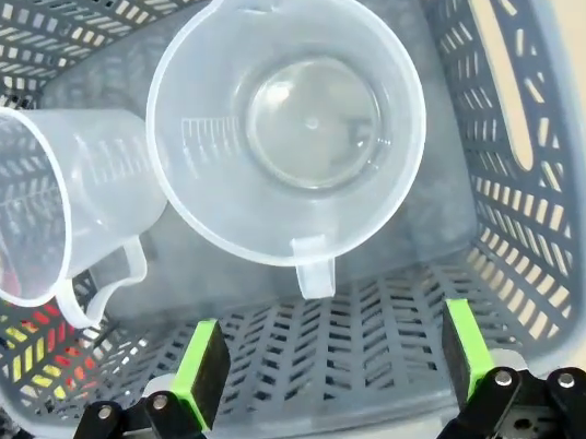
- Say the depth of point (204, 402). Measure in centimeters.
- 11.3 centimeters
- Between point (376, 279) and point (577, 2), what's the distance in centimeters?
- 24.2 centimeters
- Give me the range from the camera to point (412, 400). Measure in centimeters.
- 13.5 centimeters
